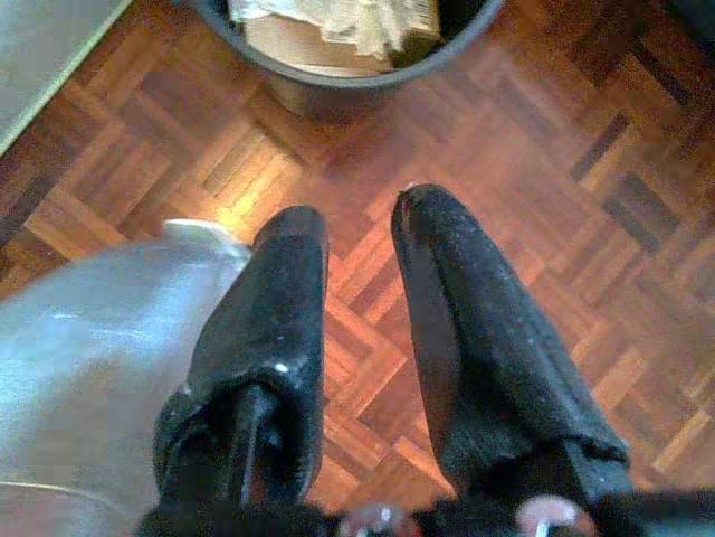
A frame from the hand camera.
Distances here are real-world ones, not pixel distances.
point (34, 169) ↔ point (392, 429) distance:
64.7 centimetres.
true distance point (585, 22) to point (387, 347):
57.8 centimetres.
dist point (627, 100) to point (390, 321):
50.5 centimetres.
point (387, 347) camera distance:
68.7 centimetres.
viewer distance to point (627, 100):
69.0 centimetres.
